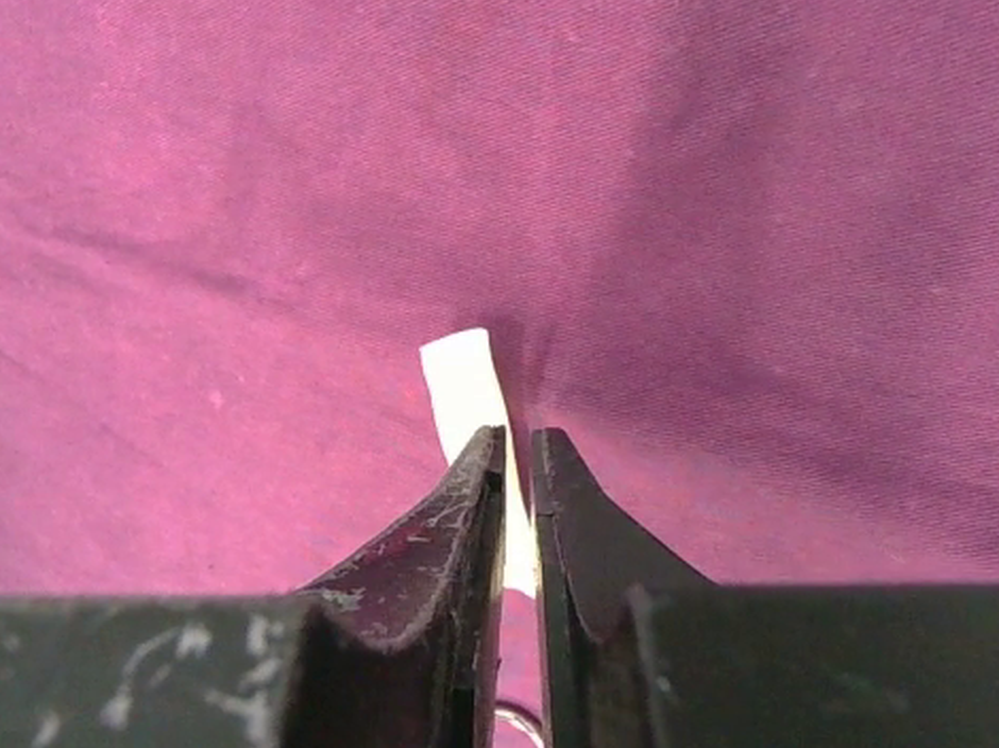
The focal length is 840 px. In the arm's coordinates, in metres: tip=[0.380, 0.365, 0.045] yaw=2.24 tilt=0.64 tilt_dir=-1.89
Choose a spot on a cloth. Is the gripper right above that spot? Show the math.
Cloth: at (251, 105)
Where the gripper would land: (562, 396)
Gap right in the picture ≈ -0.067 m
Gap up in the picture ≈ 0.054 m
Picture right, in the arm's axes = (cos(yaw), sin(yaw)) = (cos(2.24), sin(2.24)) = (-0.620, 0.784)
Picture up, in the arm's axes = (-sin(yaw), cos(yaw)) = (-0.784, -0.620)
Move = gap right × picture right + gap up × picture up = -0.067 × (-0.620, 0.784) + 0.054 × (-0.784, -0.620) = (-0.001, -0.086) m
Target = tip + move = (0.380, 0.365) + (-0.001, -0.086) = (0.379, 0.279) m
Distance to move = √((-0.001)² + (-0.086)²) = 0.086 m
Lined up (within 0.02 m)? 0.086 ≥ 0.02, so no
